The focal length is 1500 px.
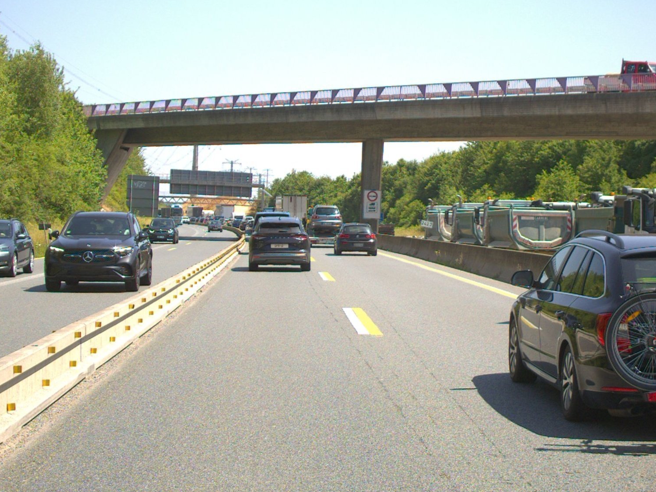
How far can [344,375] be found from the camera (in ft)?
48.1

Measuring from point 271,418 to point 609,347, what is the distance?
2987mm

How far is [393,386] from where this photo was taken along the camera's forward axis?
13797 mm

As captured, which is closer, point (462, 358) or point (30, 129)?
point (462, 358)

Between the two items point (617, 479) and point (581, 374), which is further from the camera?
point (581, 374)

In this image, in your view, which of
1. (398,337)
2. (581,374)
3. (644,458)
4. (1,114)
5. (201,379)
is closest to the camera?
(644,458)

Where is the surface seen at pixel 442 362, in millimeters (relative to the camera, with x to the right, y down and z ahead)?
(1237, 1246, 16122)

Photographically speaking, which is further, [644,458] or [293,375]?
[293,375]

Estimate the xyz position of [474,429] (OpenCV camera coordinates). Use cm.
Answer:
(107, 133, 1091)

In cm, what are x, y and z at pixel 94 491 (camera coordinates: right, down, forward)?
(-130, 136, 834)

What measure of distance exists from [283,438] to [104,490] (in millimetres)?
2227

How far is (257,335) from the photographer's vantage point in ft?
63.4

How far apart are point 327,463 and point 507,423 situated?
246 cm

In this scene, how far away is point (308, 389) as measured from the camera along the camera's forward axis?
13.4 m

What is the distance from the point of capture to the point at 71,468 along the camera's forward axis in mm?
9101

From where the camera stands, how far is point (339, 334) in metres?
19.9

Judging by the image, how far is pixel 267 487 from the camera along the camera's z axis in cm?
853

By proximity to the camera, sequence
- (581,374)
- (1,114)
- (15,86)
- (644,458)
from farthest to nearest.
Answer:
(15,86), (1,114), (581,374), (644,458)

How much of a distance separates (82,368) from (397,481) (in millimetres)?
4938

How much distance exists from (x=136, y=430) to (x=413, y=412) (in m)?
2.38

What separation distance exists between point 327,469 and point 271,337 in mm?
9678

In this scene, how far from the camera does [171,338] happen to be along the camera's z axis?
18601 mm

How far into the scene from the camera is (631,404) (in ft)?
32.8
